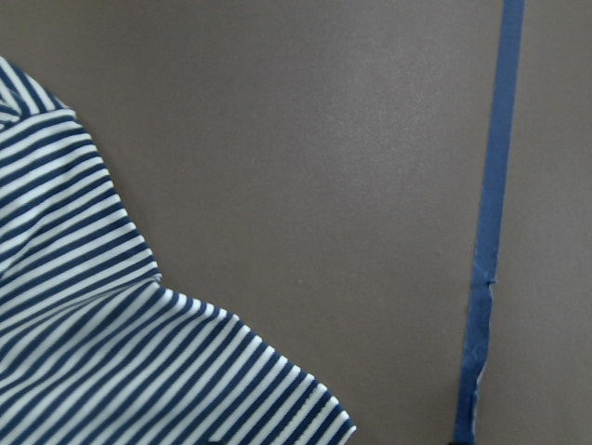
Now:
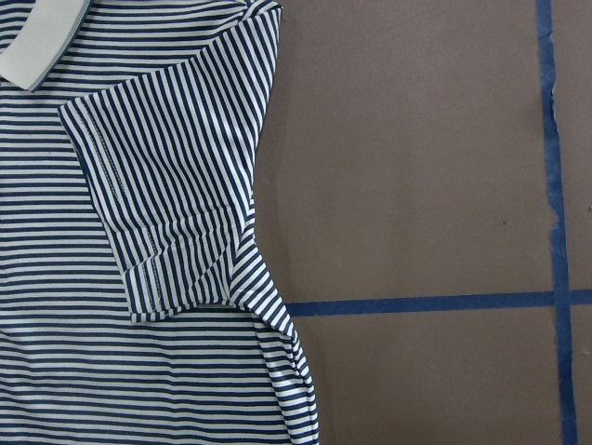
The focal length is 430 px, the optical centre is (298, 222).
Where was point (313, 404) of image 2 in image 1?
out of view
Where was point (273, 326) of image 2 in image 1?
out of view
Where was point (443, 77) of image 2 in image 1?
[311, 311]
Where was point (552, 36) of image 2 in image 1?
[493, 289]
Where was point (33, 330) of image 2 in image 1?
out of view
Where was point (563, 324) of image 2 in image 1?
out of view
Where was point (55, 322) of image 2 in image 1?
out of view
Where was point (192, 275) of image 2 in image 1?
out of view
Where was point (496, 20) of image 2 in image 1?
[413, 240]
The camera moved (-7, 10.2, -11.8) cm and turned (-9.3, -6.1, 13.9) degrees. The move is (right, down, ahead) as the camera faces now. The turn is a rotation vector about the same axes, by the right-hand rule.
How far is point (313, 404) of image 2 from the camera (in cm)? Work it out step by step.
Same point in image 1: out of view, so can't triangulate
Depth ≈ 28.7 cm
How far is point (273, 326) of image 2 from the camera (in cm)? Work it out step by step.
Same point in image 1: out of view, so can't triangulate
Depth ≈ 27.8 cm
